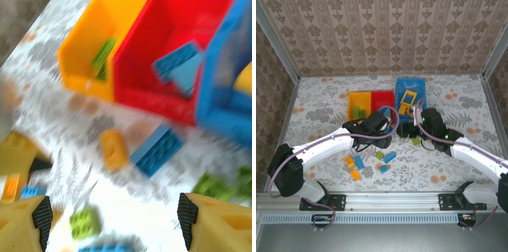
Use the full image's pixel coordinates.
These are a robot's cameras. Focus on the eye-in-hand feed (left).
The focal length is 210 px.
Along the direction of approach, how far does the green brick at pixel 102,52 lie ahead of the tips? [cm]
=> 34.2 cm
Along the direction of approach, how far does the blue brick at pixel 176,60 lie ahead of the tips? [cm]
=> 23.5 cm
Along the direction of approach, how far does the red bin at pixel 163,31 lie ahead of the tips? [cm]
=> 29.3 cm
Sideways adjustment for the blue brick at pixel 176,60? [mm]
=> Right 93 mm
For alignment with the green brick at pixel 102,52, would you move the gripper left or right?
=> Left
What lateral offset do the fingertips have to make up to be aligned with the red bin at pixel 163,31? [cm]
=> Right 8.4 cm
